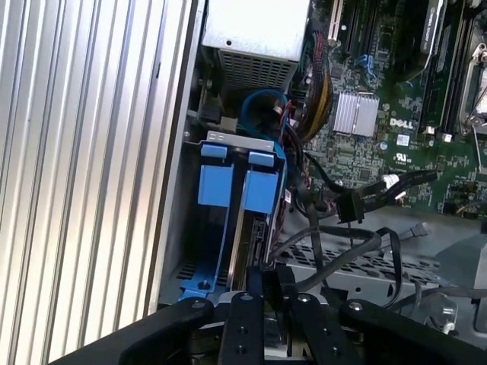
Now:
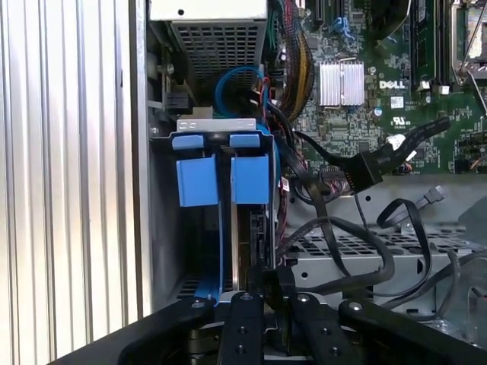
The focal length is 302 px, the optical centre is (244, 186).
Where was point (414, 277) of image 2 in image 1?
[383, 299]
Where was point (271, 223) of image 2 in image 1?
[269, 229]
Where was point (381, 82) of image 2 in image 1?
[392, 119]
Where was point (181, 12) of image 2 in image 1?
[229, 43]
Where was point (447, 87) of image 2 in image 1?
[449, 136]
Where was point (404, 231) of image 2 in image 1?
[386, 256]
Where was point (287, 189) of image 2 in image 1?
[288, 201]
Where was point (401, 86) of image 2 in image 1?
[409, 126]
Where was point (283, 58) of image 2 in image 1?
[308, 81]
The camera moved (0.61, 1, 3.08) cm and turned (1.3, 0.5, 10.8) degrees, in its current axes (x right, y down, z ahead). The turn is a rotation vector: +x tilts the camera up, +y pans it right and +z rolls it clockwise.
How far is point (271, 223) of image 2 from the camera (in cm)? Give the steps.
In image 1: (269, 229)
Lens distortion: small
With the camera's turn undone = (269, 229) rotated by (-1.3, -0.5, -10.8) degrees = (275, 231)
Parallax in y = 231 - 223 = 8 px, too small to triangulate
Depth by eye: about 17.5 cm
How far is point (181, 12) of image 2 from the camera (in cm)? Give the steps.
In image 1: (229, 43)
Lens distortion: small
With the camera's turn undone = (229, 43) rotated by (-1.3, -0.5, -10.8) degrees = (201, 57)
Parallax in y = 57 - 12 = 45 px
Pixels from centre = 57 - 186 = -129 px
Depth = (focal length * move down - pixels from centre * move ahead) / parallax = (302 * 1 - (-129) * 3.08) / 45 = (302 - (-397.32)) / 45 = 699.32 / 45 = 15.5 cm
